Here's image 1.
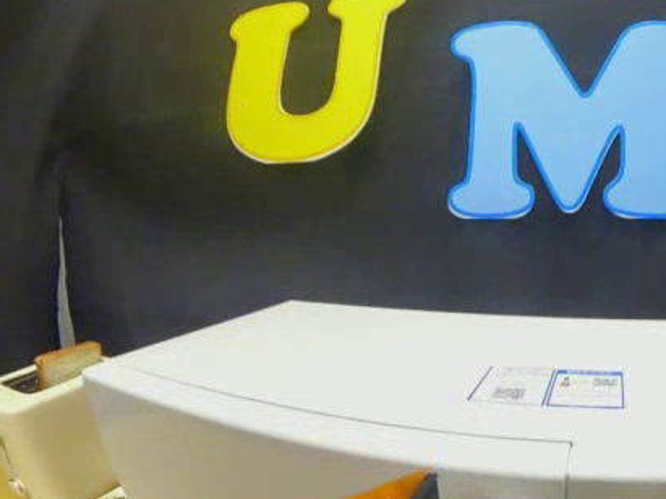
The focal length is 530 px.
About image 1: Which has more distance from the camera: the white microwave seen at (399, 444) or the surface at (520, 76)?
The surface at (520, 76).
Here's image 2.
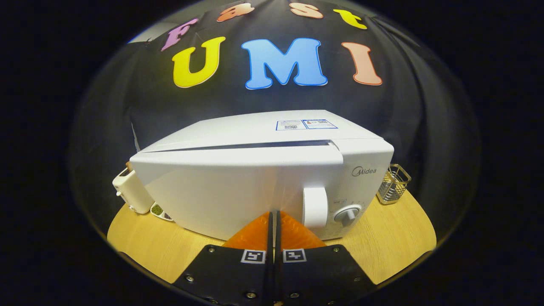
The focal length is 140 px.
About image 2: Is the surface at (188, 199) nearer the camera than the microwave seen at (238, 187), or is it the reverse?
The microwave seen at (238, 187).
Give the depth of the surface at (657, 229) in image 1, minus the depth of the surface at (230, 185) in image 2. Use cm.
41cm.
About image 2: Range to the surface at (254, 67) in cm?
About 46cm.
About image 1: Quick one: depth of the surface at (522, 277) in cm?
About 64cm.
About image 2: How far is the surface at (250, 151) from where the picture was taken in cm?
About 13cm.
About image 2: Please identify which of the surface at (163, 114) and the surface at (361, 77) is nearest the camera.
The surface at (361, 77).
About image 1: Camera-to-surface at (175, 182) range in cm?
About 92cm.
